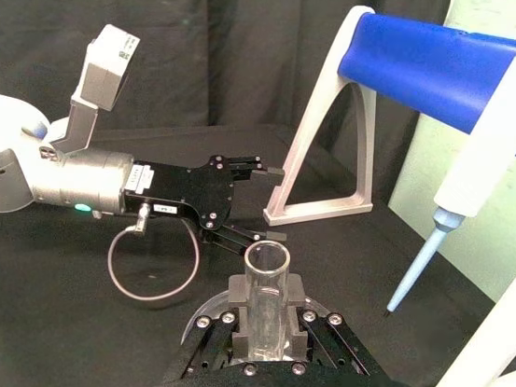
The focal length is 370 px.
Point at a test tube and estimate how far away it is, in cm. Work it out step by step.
Location: (266, 256)
Edge pixels: (247, 300), (286, 300)
Apparent span = 286 − 247 = 39 px
Actual span ≈ 1.5 cm
Distance from the camera = focal length × actual span / apparent span = 370 × 1.5 / 39 = 14.2 cm
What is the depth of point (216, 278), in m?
0.401
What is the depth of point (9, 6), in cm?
61.0
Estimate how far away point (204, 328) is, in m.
0.128
